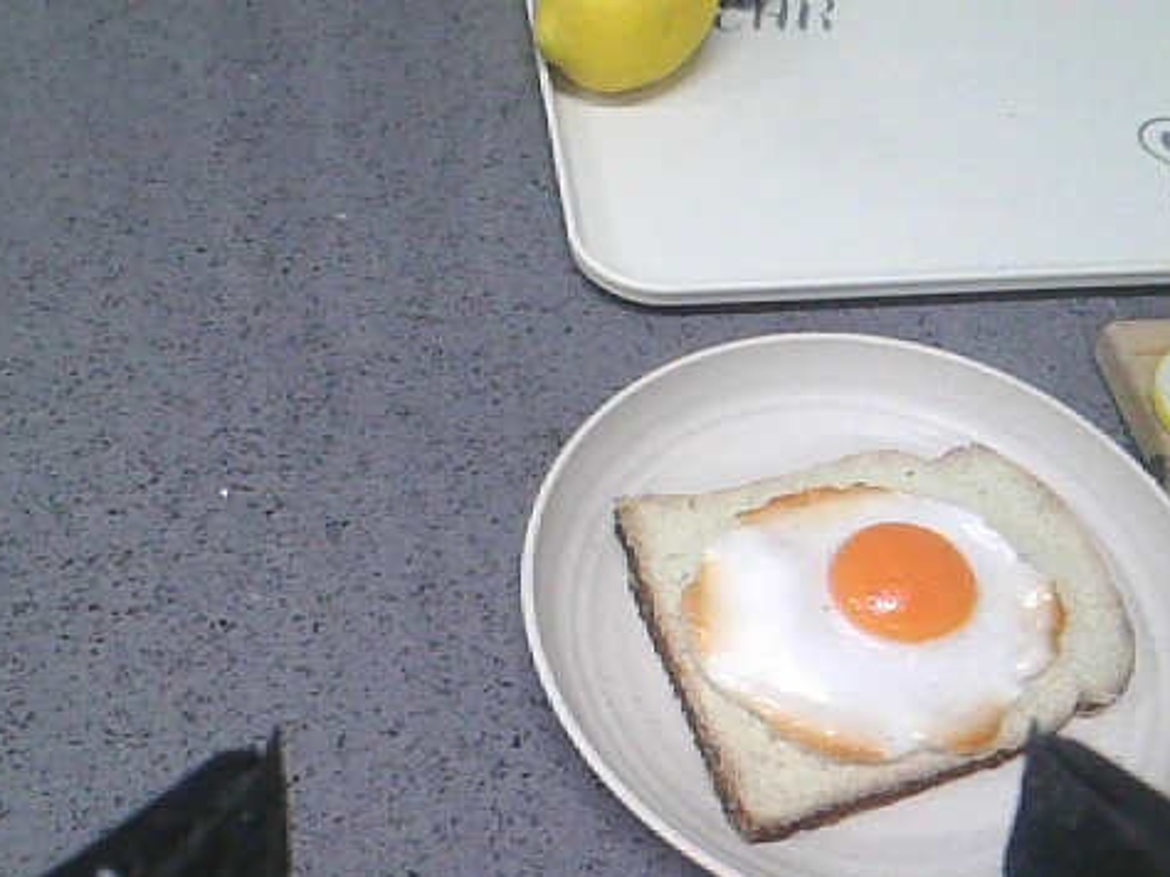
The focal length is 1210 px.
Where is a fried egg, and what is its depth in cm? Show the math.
Location: (865, 616)
Edges: (738, 521), (1003, 715)
Apparent size = √((1003 - 738)² + (715 - 521)²) = 328 px
True size ≈ 8.9 cm
Distance from the camera = focal length × true size / apparent size = 1210 × 8.9 / 328 = 32.8 cm
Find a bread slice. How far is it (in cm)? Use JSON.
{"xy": [781, 789], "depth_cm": 30.8}
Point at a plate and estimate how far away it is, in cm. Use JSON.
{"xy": [749, 408], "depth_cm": 39.5}
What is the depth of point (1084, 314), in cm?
45.3
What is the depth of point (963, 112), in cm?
52.0
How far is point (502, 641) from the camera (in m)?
0.347
